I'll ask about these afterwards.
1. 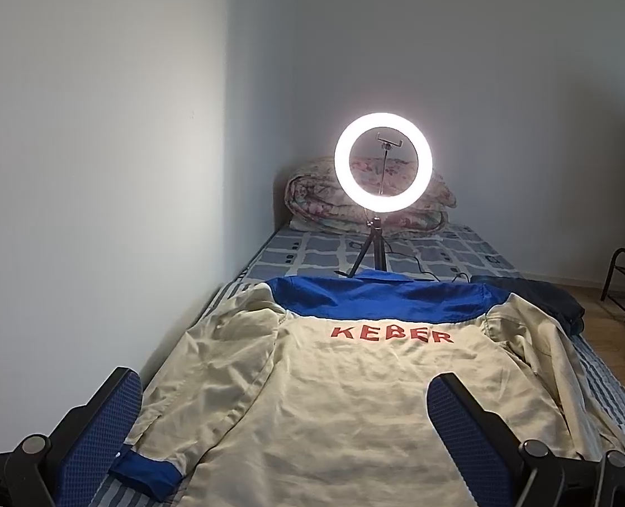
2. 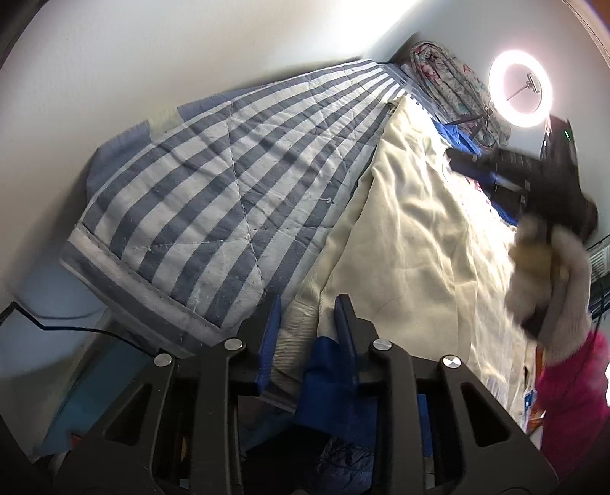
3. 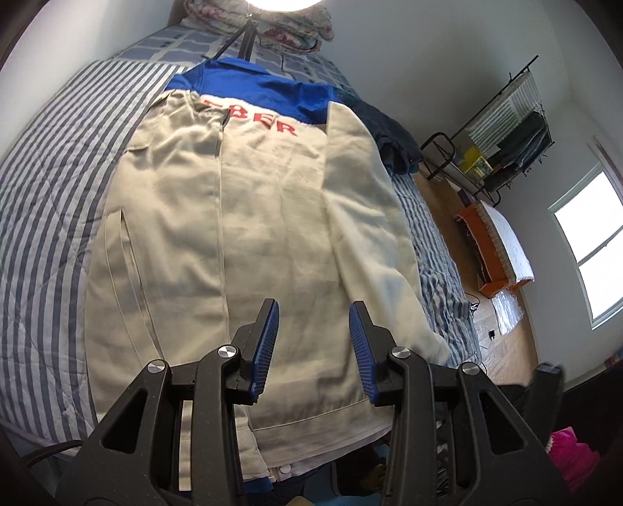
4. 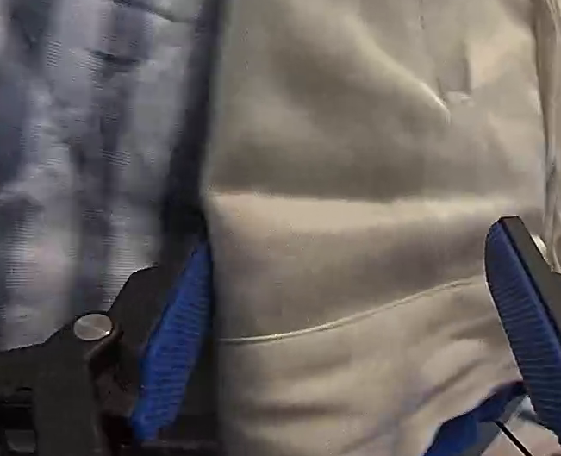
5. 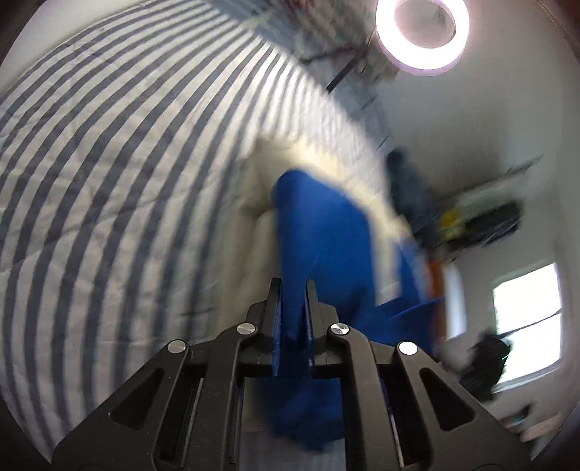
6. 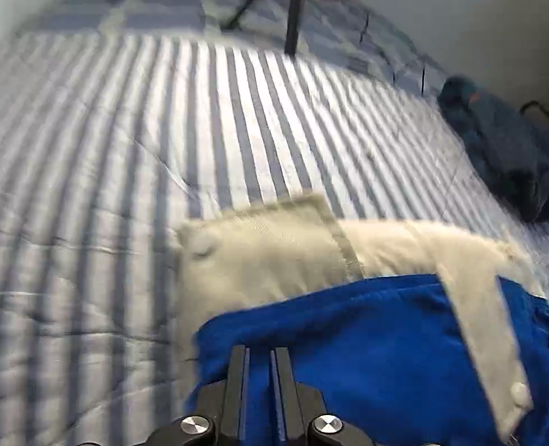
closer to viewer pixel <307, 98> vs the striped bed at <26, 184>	The striped bed at <26, 184>.
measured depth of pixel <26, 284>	0.14 m.
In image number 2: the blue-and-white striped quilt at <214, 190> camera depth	0.14 m.
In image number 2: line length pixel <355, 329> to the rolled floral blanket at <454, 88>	1.36 m.
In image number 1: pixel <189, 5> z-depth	0.57 m.
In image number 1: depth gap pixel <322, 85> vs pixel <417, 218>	0.27 m.
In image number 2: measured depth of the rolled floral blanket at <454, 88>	0.84 m.
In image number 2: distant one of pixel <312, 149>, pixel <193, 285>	Pixel <312, 149>.
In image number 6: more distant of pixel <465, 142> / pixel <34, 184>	Pixel <465, 142>.
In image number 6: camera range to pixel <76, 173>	0.20 m.
